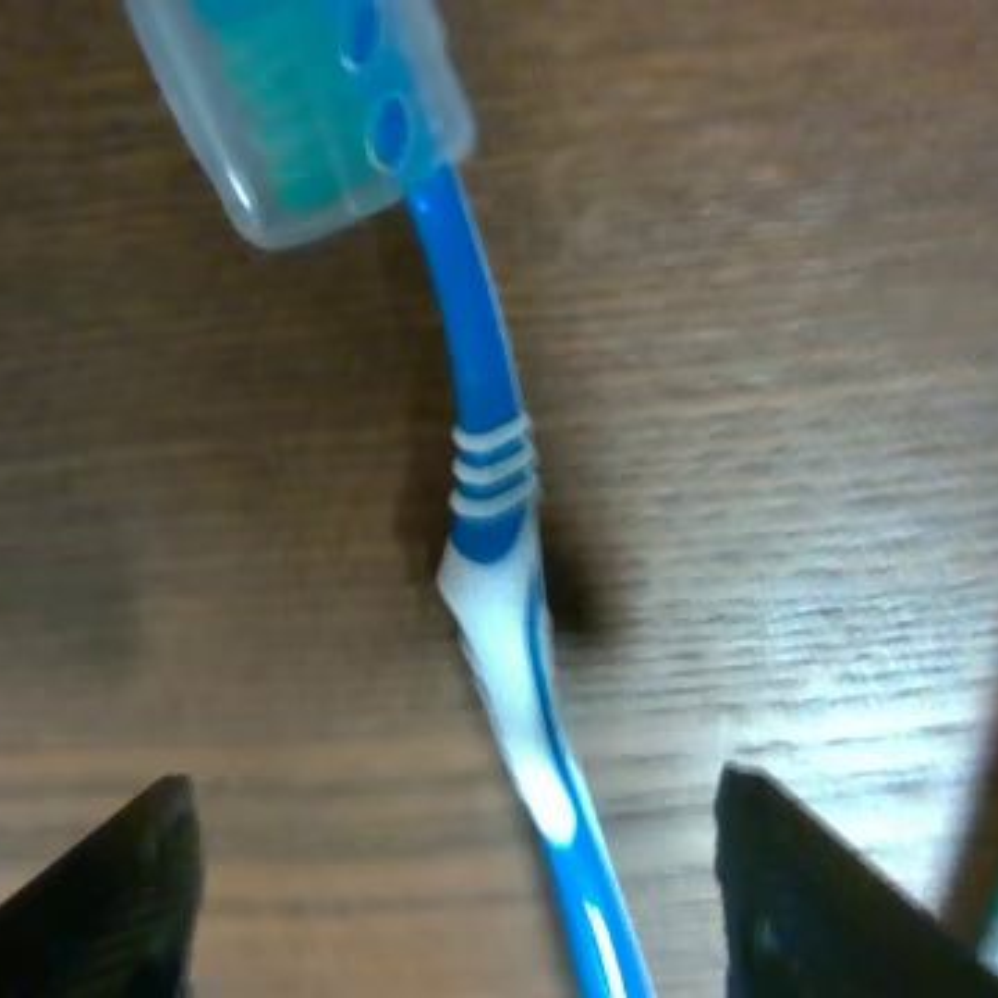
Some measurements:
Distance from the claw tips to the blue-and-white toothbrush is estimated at 7.7 cm.
